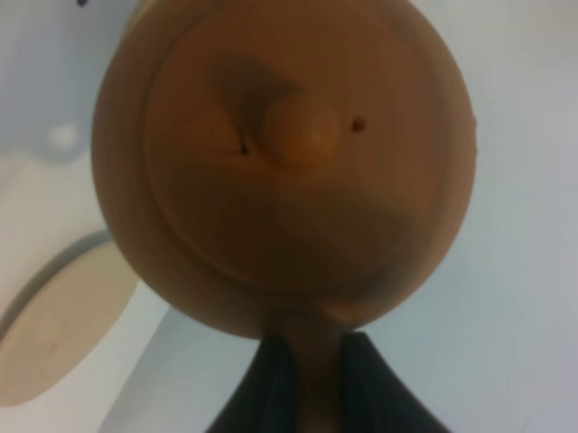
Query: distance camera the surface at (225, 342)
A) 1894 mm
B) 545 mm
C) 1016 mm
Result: B
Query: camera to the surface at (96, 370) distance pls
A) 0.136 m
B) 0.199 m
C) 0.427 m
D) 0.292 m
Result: C
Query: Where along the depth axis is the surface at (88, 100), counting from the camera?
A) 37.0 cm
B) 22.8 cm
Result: B
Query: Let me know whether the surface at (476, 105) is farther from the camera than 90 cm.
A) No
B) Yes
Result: A
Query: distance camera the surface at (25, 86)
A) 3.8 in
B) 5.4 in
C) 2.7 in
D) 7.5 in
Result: D
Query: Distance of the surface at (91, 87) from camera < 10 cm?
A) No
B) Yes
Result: A
